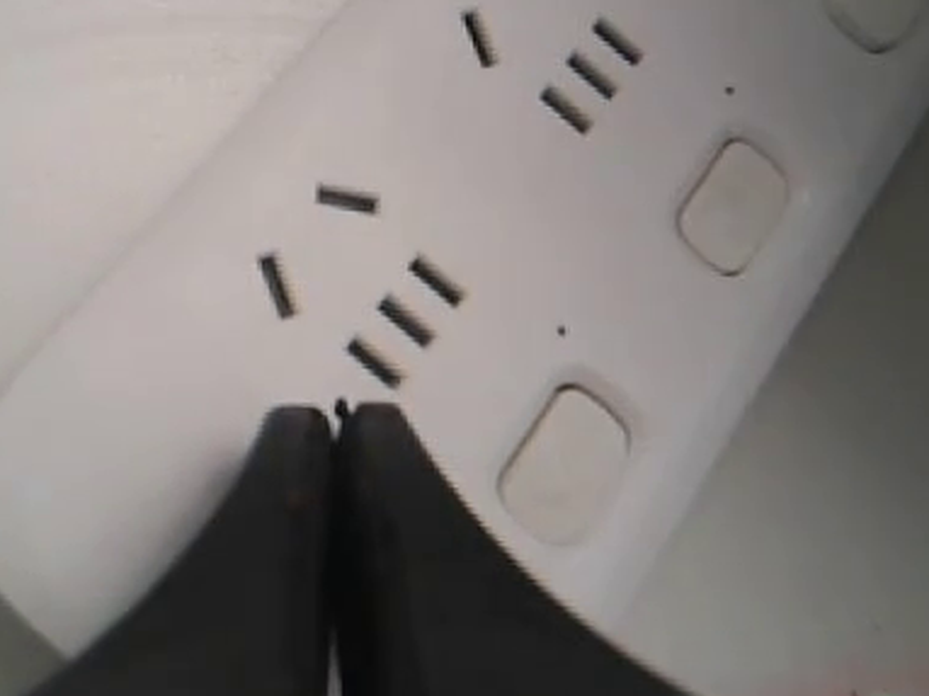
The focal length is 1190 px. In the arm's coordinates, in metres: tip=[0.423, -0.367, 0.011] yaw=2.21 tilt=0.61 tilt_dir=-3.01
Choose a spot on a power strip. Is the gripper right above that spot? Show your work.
Power strip: at (151, 454)
Where the gripper would land: (236, 518)
Gap right in the picture ≈ -0.016 m
Gap up in the picture ≈ 0.008 m
Picture right, in the arm's axes = (cos(yaw), sin(yaw)) = (cos(2.21), sin(2.21)) = (-0.597, 0.803)
Picture up, in the arm's axes = (-sin(yaw), cos(yaw)) = (-0.803, -0.597)
Move = gap right × picture right + gap up × picture up = -0.016 × (-0.597, 0.803) + 0.008 × (-0.803, -0.597) = (0.003, -0.018) m
Target = tip + move = (0.423, -0.367) + (0.003, -0.018) = (0.426, -0.385) m
Distance to move = √(0.003² + (-0.018)²) = 0.018 m
Lined up (within 0.02 m)? 0.018 < 0.02, so yes
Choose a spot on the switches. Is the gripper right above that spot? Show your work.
Switches: at (559, 464)
Where the gripper would land: (236, 518)
Gap right in the picture ≈ 0.033 m
Gap up in the picture ≈ 0.007 m
Picture right, in the arm's axes = (cos(yaw), sin(yaw)) = (cos(2.21), sin(2.21)) = (-0.597, 0.803)
Picture up, in the arm's axes = (-sin(yaw), cos(yaw)) = (-0.803, -0.597)
Move = gap right × picture right + gap up × picture up = 0.033 × (-0.597, 0.803) + 0.007 × (-0.803, -0.597) = (-0.025, 0.022) m
Target = tip + move = (0.423, -0.367) + (-0.025, 0.022) = (0.398, -0.345) m
Distance to move = √((-0.025)² + 0.022²) = 0.033 m
Lined up (within 0.02 m)? 0.033 ≥ 0.02, so no
